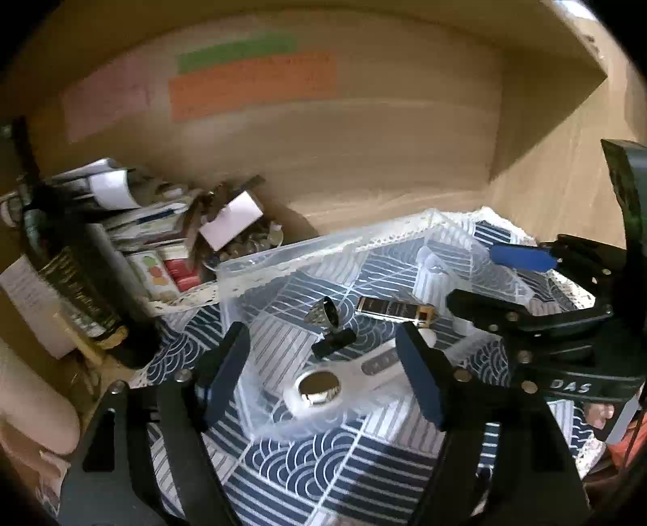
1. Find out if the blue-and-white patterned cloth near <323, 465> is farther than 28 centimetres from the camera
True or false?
False.
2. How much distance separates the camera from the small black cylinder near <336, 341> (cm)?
22.5 centimetres.
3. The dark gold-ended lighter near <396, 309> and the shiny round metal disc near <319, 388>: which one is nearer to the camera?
The shiny round metal disc.
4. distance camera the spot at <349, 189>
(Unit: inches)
13.9 inches.
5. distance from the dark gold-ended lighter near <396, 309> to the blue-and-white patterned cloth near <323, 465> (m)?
0.160 metres.
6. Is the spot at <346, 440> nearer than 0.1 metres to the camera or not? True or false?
False.
